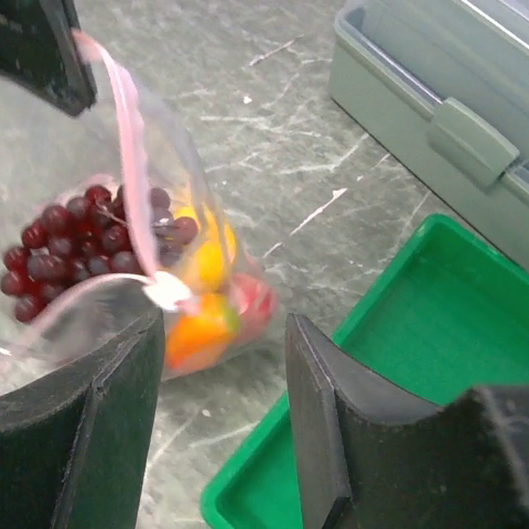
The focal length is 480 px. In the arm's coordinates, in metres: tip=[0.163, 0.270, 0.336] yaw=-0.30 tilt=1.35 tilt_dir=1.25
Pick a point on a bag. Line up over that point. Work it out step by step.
Bag: pixel (87, 247)
Going straight down, the gripper lands at: (219, 445)
Offset right in the picture ≈ -0.082 m
Offset up in the picture ≈ 0.088 m
Picture right, in the arm's axes = (cos(yaw), sin(yaw)) = (cos(-0.30), sin(-0.30)) = (0.955, -0.296)
Picture up, in the arm's axes = (-sin(yaw), cos(yaw)) = (0.296, 0.955)
Move = offset right * picture right + offset up * picture up = -0.082 * (0.955, -0.296) + 0.088 * (0.296, 0.955) = (-0.052, 0.108) m
Target = tip + move = (0.163, 0.270) + (-0.052, 0.108) = (0.111, 0.378) m
Distance to move = sqrt((-0.052)^2 + 0.108^2) = 0.120 m
Already lined up (within 0.02 m)? 0.120 >= 0.02, so no
